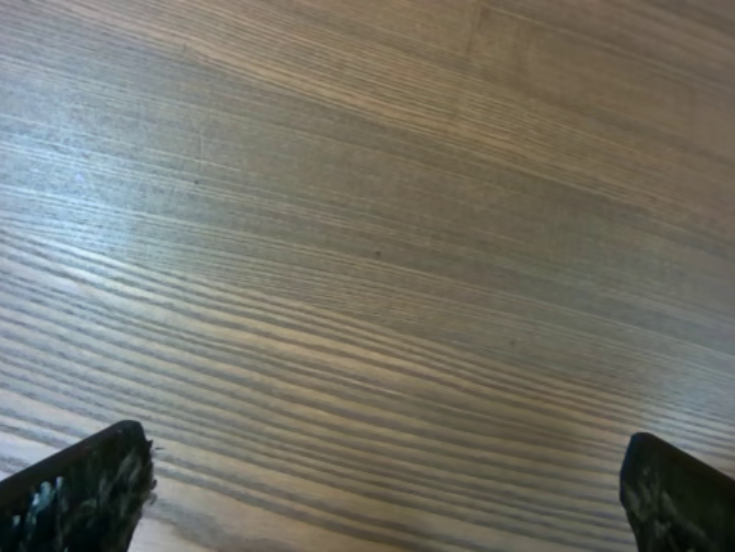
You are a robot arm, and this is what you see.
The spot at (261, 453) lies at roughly 10.7 in from the camera.
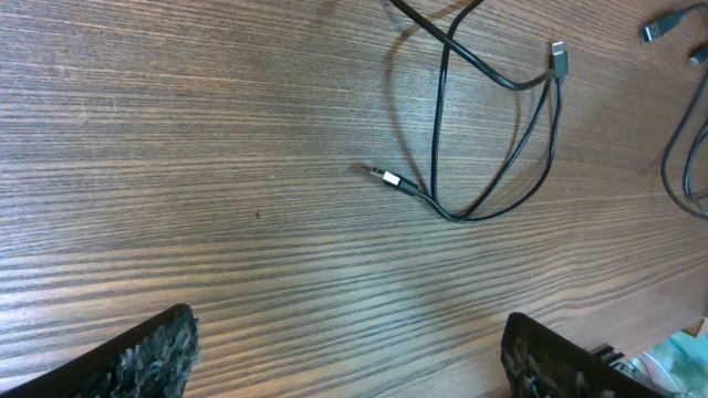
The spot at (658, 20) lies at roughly 11.4 in from the camera.
